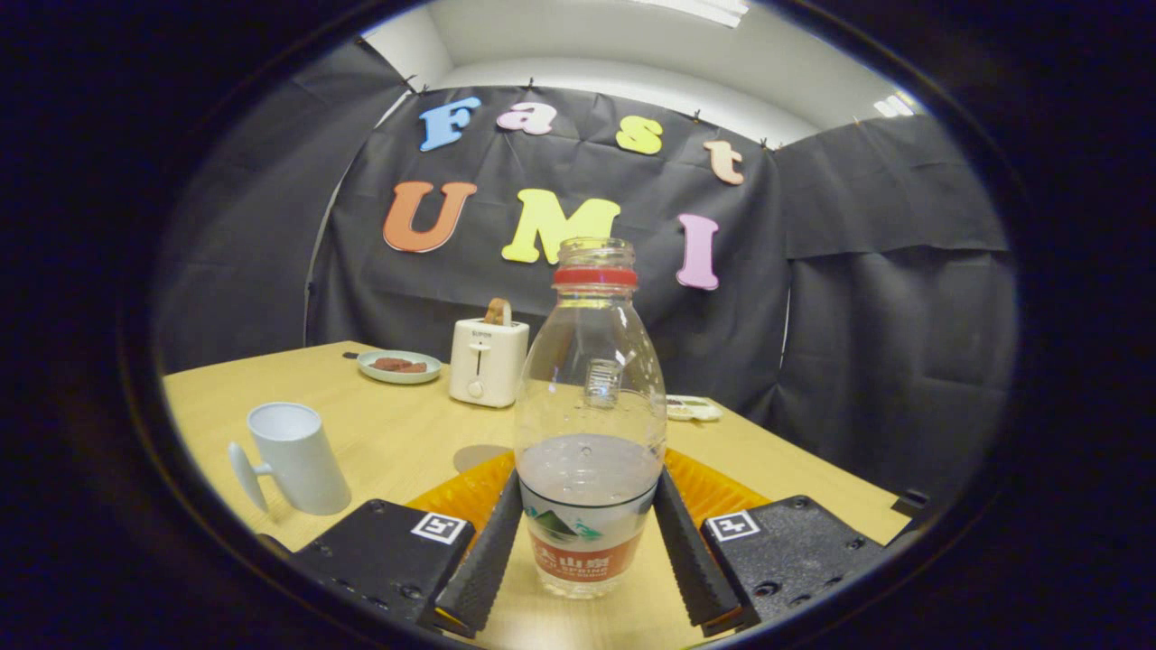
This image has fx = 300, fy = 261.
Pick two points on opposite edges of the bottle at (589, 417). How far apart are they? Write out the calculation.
Actual size ≈ 5.7 cm
Edge pixels: (515, 419), (666, 415)
Apparent size = √((666 − 515)² + (419 − 415)²) = 151 px
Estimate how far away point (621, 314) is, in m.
0.11
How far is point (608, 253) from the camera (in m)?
0.10
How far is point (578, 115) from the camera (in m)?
0.88
